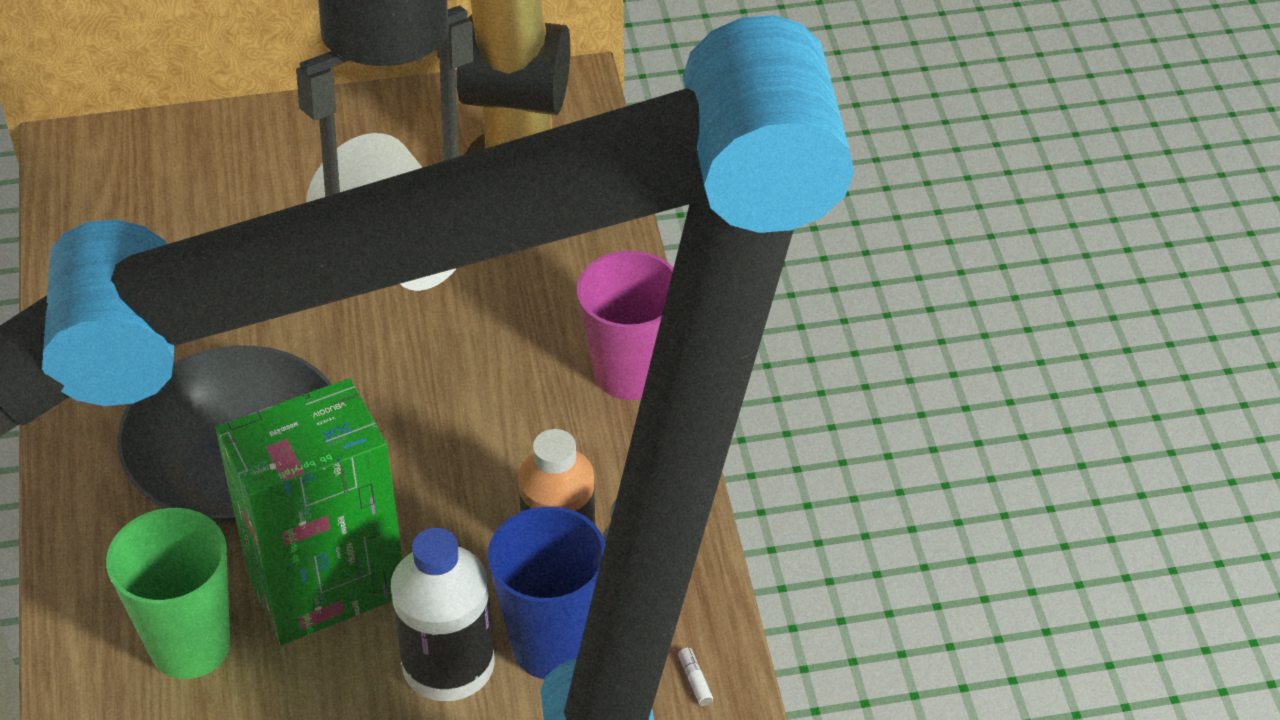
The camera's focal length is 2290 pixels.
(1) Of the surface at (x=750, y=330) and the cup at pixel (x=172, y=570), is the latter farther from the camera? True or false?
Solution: true
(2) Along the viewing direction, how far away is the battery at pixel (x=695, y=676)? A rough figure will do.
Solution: 1.6 m
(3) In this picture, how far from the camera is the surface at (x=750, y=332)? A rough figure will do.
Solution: 1.1 m
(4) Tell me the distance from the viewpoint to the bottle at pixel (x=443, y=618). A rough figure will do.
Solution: 1.5 m
